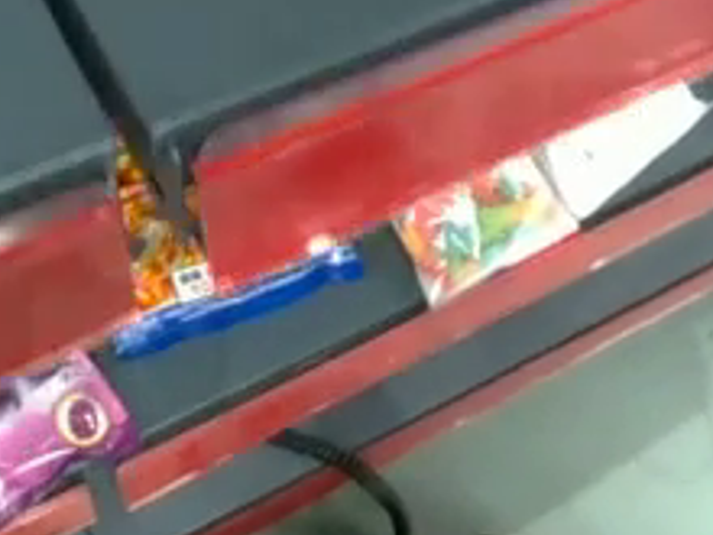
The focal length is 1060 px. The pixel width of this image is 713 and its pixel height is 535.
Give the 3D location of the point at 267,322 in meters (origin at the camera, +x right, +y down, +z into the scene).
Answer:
(-0.057, 0.036, 0.664)

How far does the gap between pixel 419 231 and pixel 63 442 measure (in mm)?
266

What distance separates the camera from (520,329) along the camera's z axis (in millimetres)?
1198

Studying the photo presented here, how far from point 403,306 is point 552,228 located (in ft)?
0.41

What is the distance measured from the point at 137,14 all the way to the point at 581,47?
4.52 inches

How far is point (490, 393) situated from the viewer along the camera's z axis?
119.1cm

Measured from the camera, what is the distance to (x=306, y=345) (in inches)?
26.32

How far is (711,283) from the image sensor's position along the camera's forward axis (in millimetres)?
1329

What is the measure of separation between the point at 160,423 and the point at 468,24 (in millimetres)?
418

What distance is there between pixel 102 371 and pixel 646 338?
0.92 meters

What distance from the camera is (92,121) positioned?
9.23 inches

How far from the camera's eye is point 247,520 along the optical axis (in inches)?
42.07

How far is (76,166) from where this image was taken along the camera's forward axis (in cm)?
23.0

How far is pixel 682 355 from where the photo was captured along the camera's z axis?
139.6 cm

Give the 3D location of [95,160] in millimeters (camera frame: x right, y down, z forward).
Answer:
(-58, -23, 232)

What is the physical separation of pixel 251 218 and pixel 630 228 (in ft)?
1.89

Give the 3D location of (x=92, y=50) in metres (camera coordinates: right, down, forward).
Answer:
(-0.062, -0.050, 0.246)

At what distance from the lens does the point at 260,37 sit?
253mm
